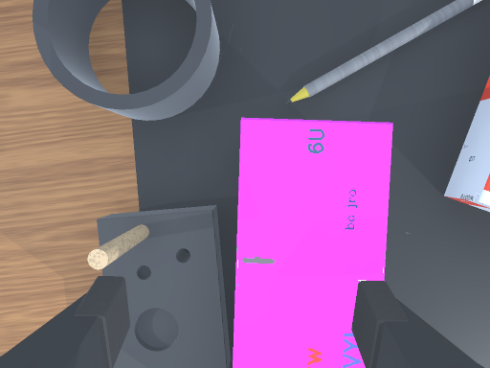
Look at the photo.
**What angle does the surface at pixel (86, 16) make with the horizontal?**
90°.

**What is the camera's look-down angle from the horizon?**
87°.

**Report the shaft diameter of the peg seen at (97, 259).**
0.009 meters.

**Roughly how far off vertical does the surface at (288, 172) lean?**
90°.

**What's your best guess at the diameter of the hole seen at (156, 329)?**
0.026 meters.

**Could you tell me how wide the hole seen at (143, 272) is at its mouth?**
0.009 meters.

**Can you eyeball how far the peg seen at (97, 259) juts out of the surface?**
0.063 meters.

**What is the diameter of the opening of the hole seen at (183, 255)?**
0.009 meters.

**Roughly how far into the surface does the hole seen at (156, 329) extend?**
0.005 meters.

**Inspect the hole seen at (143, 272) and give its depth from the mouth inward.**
0.007 meters.

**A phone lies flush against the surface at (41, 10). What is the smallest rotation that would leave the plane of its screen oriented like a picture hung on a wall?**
90°.

